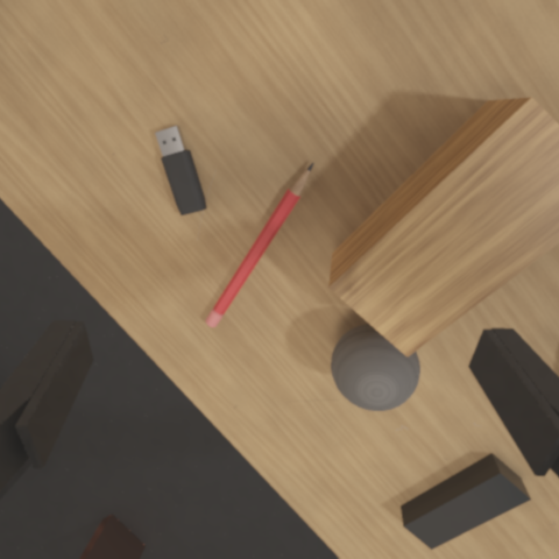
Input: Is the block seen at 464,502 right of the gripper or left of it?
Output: right
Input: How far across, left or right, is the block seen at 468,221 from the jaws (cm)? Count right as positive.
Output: 7.0
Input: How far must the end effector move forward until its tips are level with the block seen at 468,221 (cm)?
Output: 4.9
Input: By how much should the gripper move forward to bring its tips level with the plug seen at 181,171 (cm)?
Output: 11.2
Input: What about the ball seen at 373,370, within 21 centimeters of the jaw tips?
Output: yep
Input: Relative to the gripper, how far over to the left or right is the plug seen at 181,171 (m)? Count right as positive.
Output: -0.044
